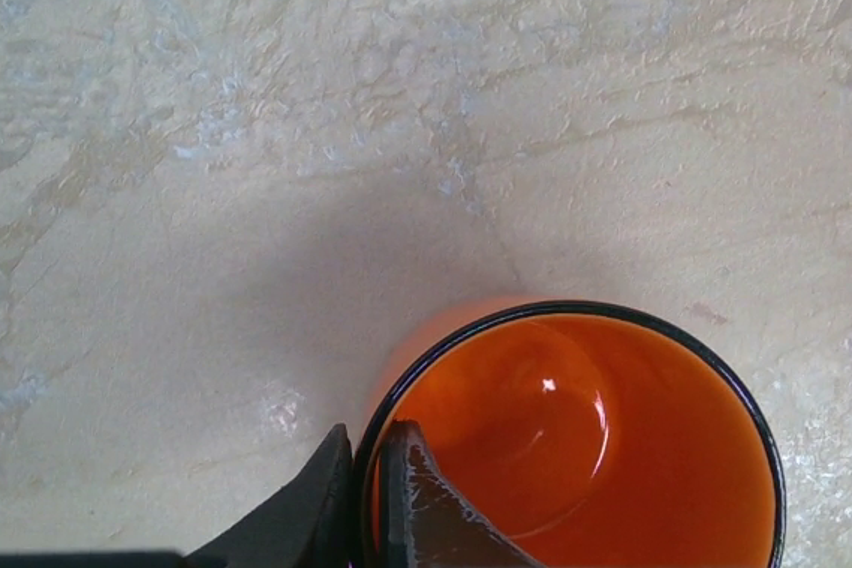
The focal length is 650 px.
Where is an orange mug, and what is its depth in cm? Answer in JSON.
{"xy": [595, 424], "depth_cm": 17.9}
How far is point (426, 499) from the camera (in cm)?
9.6
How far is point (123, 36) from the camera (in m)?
0.19
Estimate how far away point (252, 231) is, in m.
0.20
